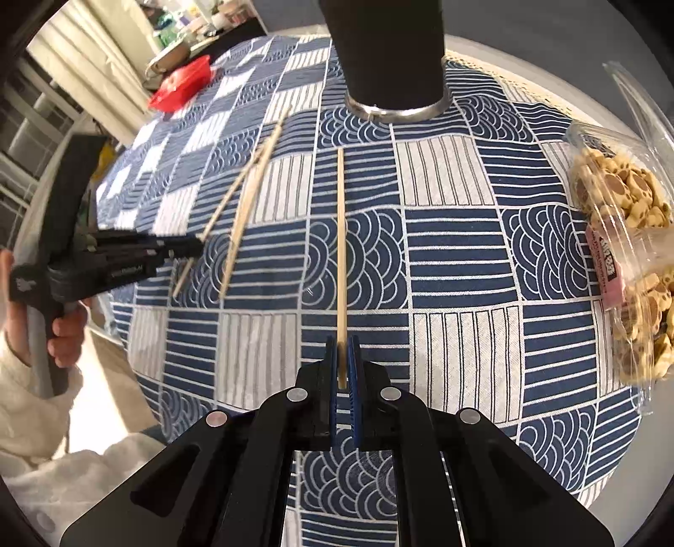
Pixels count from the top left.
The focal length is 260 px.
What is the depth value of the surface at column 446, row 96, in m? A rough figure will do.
approx. 0.19 m

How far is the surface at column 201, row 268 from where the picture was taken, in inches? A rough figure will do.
approx. 9 in

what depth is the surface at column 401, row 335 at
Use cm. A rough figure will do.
approx. 15 cm

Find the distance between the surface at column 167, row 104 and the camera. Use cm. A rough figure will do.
approx. 36 cm

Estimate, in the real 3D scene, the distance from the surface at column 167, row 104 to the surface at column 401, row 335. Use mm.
approx. 602 mm

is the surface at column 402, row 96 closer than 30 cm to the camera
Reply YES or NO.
YES

